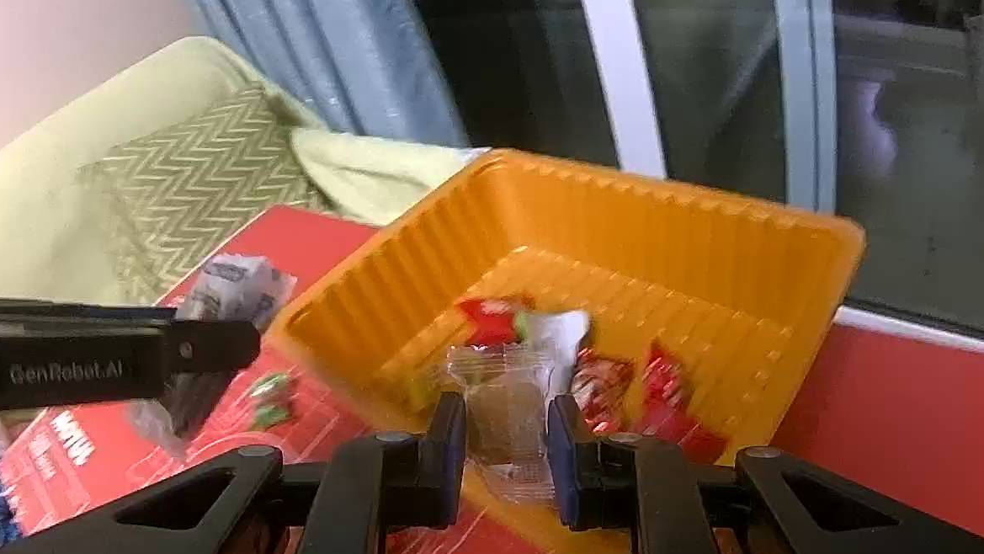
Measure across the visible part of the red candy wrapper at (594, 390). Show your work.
Actual size ≈ 2.8 cm
Opposite edges: (570, 386), (623, 396)
Apparent size = sqrt((623 - 570)^2 + (396 - 386)^2) = 54 px
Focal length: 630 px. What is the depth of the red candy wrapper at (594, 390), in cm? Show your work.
Depth = focal length * actual size / apparent size = 630 * 2.8 / 54 = 32.7 cm
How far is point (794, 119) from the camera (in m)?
0.947
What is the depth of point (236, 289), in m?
0.225
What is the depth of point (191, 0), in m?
1.298
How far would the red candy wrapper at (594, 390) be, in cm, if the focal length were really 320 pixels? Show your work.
Depth = focal length * actual size / apparent size = 320 * 2.8 / 54 = 16.6 cm
